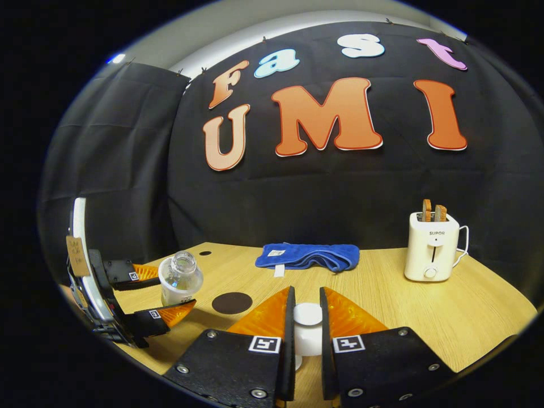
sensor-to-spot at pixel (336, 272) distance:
408 millimeters.
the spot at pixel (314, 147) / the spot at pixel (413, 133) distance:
310 millimeters.
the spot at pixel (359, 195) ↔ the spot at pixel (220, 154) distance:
590 millimeters.
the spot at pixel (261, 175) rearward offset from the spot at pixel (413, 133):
286 millimeters.
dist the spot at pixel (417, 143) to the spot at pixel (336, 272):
470 millimeters.
